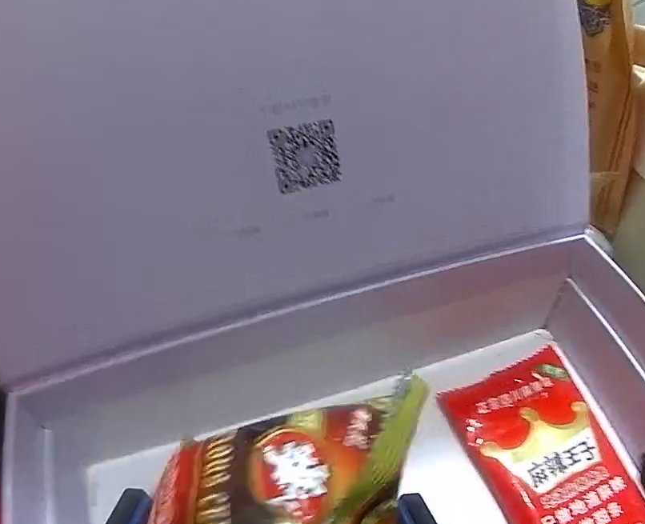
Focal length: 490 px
<question>Estimate depth: the spot at pixel (217, 512). A rough figure will do.</question>
<answer>About 71 millimeters from the camera.</answer>
<question>What's the 3D distance the spot at pixel (38, 110) to the spot at pixel (217, 512)? A rough figure will do.</question>
<answer>Close to 109 millimeters.</answer>
<question>What's the z-distance of the spot at pixel (142, 56) from the camera? A rough figure will do.</question>
<answer>That's 116 millimeters.</answer>
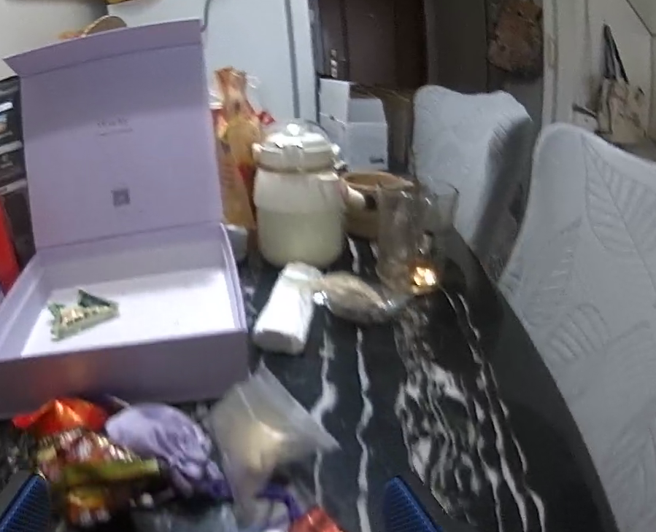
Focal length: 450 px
<question>Estimate depth: the spot at pixel (500, 310). A rough figure will do.</question>
<answer>About 463 millimeters from the camera.</answer>
<question>What's the 3D distance the spot at pixel (544, 350) to the spot at pixel (79, 344)? A rough figure will do.</question>
<answer>Close to 482 millimeters.</answer>
<question>What's the z-distance of the spot at pixel (438, 235) from the camera? A rough figure will do.</question>
<answer>That's 448 millimeters.</answer>
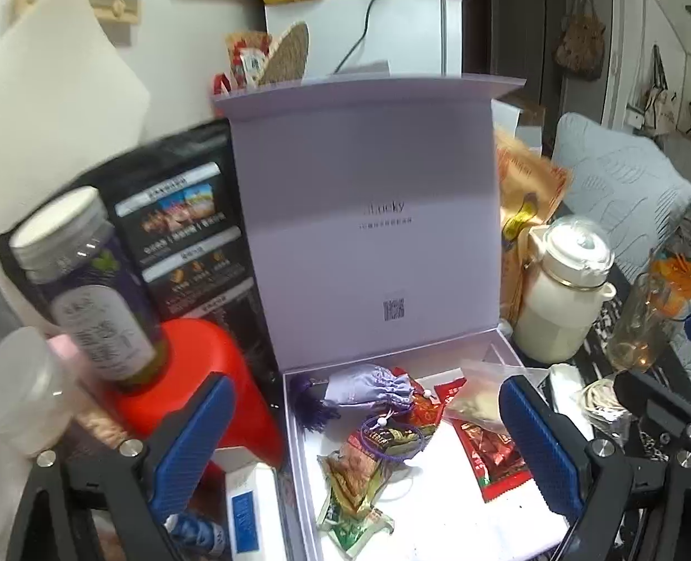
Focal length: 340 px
<question>Estimate depth: the spot at pixel (491, 160). A rough figure will do.</question>
<answer>About 272 millimeters from the camera.</answer>
<question>What's the 3D distance the spot at pixel (491, 160) to the spot at pixel (452, 395)? A rough figure will do.</question>
<answer>Close to 234 millimeters.</answer>
<question>What's the z-distance of the spot at pixel (339, 238) from the camera? A rough figure will do.</question>
<answer>That's 275 millimeters.</answer>
